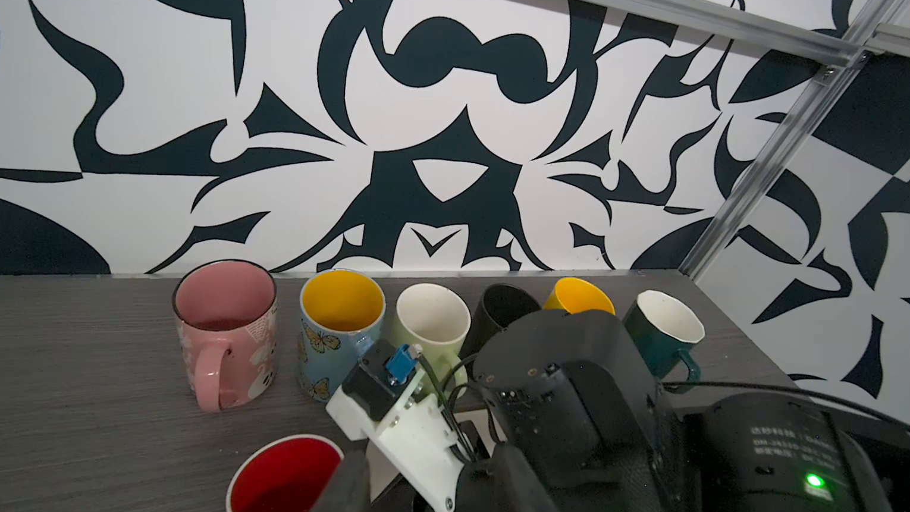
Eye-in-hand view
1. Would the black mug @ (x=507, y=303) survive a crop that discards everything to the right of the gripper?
no
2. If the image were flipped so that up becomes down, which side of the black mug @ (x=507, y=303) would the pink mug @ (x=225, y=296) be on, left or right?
left
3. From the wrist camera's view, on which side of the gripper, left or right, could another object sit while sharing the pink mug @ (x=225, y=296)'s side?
left
